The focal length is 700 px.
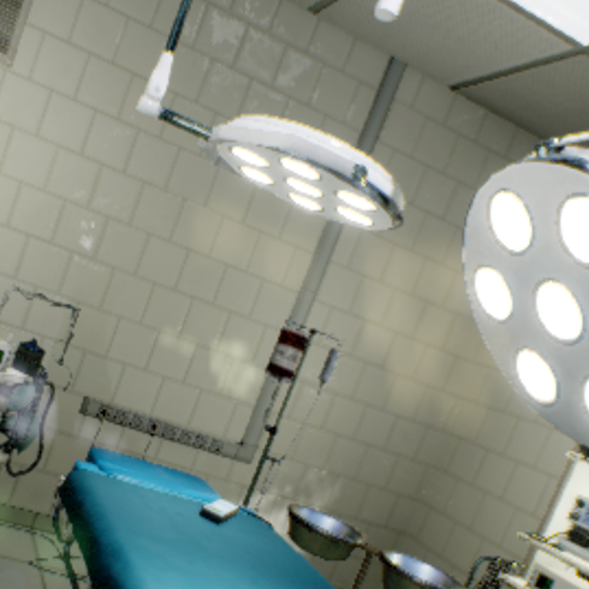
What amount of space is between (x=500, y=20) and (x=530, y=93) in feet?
2.47

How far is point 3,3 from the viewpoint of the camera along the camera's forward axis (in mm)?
3495

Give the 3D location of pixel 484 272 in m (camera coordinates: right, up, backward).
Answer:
(0.40, 0.04, -1.72)

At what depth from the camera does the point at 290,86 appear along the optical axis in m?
4.25

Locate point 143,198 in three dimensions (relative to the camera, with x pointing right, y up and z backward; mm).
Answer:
(-863, 526, -3914)

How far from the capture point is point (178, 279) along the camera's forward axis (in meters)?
4.04

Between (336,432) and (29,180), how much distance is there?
2.45m

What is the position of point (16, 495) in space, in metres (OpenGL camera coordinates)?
(-1.60, -1.16, -3.71)

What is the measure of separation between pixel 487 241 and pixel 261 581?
1030 mm

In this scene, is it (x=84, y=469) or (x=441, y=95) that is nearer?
(x=84, y=469)

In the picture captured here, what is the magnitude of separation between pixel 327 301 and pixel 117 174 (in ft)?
4.94

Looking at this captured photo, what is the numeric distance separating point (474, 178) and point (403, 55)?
920 mm

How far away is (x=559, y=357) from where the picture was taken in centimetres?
159

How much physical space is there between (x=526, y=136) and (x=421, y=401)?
5.86 feet

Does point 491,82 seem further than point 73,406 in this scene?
Yes

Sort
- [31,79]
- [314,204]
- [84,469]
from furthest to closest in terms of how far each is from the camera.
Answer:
[31,79] → [314,204] → [84,469]

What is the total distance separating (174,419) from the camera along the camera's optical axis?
4.11 meters

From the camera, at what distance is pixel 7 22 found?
11.5 feet

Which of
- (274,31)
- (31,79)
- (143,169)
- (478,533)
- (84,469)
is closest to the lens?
(84,469)

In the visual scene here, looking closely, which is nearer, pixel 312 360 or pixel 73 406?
pixel 73 406

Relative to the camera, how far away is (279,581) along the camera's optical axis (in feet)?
6.30

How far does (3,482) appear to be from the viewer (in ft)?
12.0

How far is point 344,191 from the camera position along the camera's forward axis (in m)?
2.18
